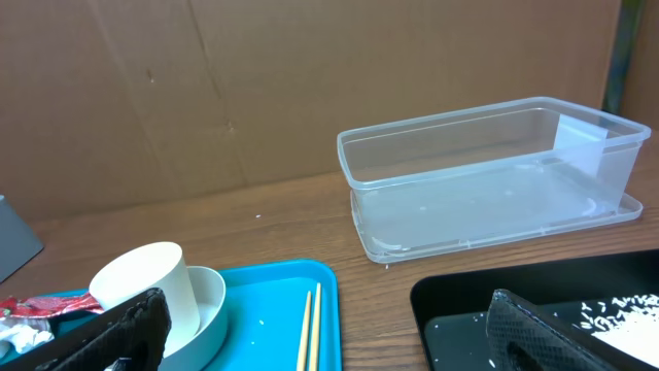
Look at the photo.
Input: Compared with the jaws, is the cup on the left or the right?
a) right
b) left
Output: b) left
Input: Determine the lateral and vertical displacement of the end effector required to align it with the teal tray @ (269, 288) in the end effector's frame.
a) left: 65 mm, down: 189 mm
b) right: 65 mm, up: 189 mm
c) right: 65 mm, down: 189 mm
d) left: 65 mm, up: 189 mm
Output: a) left: 65 mm, down: 189 mm
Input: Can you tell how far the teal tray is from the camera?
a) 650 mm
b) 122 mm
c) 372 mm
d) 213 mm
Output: c) 372 mm
